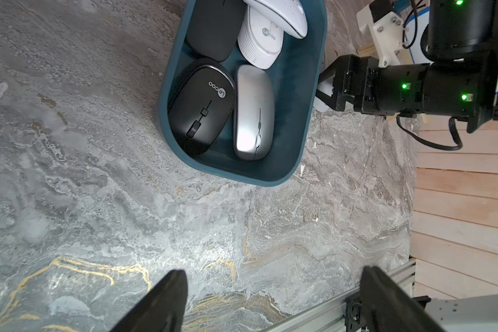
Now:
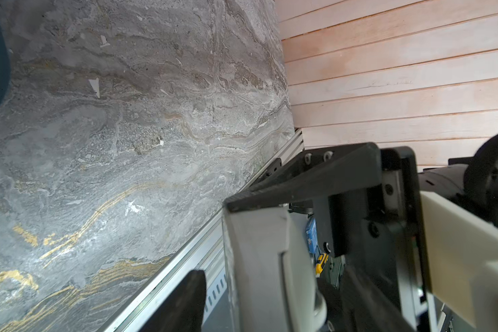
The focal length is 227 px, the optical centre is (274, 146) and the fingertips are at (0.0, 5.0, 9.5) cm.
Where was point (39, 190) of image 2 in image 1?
[259, 220]
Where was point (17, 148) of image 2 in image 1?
[263, 192]
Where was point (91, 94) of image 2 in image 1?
[298, 173]
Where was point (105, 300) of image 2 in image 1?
[250, 319]
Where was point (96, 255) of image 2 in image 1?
[260, 280]
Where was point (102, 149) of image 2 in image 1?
[290, 209]
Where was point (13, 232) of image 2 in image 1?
[242, 239]
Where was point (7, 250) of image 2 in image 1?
[236, 248]
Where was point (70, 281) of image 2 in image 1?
[245, 289]
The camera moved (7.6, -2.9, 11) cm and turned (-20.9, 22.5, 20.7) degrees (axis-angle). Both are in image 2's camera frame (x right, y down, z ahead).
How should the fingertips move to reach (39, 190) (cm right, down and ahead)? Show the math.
Match in image 1: (259, 220)
Lens distortion: small
With the camera's turn undone = (259, 220) rotated by (20.9, -22.5, -20.7) degrees = (181, 155)
Disparity in x = 181 - 39 = 142 px
Pixels from centre = 181 - 274 = -93 px
Depth = (focal length × move right - pixels from centre × move ahead) / disparity = (227 × 7.6 - (-93) × 11) / 142 = (1725.2 - (-1023)) / 142 = 2748.2 / 142 = 19.4 cm
Right of the camera ≈ -20.1 cm
Down from the camera ≈ 3.5 cm
Offset = (right, down, depth) - fingertips = (-20.1, 3.5, 19.4) - (0.0, 5.0, 9.5) = (-20.1, -1.5, 9.9) cm
Between the fingers? no
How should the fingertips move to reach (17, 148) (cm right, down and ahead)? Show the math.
Match in image 1: (263, 192)
Lens distortion: small
With the camera's turn undone = (263, 192) rotated by (20.9, -22.5, -20.7) degrees = (172, 128)
Disparity in x = 172 - 17 = 155 px
Pixels from centre = 172 - 274 = -102 px
Depth = (focal length × move right - pixels from centre × move ahead) / disparity = (227 × 7.6 - (-102) × 11) / 155 = (1725.2 - (-1122)) / 155 = 2847.2 / 155 = 18.4 cm
Right of the camera = (x - centre x) × depth / focal length = (17 - 274) × 18.4 / 227 = -20.8 cm
Down from the camera = (y - centre y) × depth / focal length = (148 - 146) × 18.4 / 227 = 0.2 cm
Offset = (right, down, depth) - fingertips = (-20.8, 0.2, 18.4) - (0.0, 5.0, 9.5) = (-20.8, -4.8, 8.9) cm
Between the fingers? no
